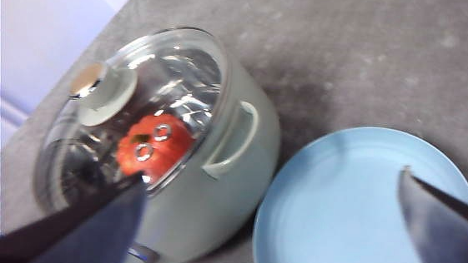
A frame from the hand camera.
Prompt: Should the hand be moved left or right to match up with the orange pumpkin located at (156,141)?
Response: The answer is left.

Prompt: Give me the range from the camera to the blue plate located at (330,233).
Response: About 36.3 cm.

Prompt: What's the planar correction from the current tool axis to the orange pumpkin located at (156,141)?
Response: Go 12.3 cm left and 10.4 cm down.

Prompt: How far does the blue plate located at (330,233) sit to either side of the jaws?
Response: 5.6 cm right, more or less.

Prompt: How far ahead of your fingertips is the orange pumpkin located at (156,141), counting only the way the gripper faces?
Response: 24.2 cm or so.

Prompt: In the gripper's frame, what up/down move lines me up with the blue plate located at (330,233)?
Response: Go 17.2 cm down.

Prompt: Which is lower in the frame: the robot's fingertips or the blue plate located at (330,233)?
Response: The blue plate located at (330,233) is lower in the frame.

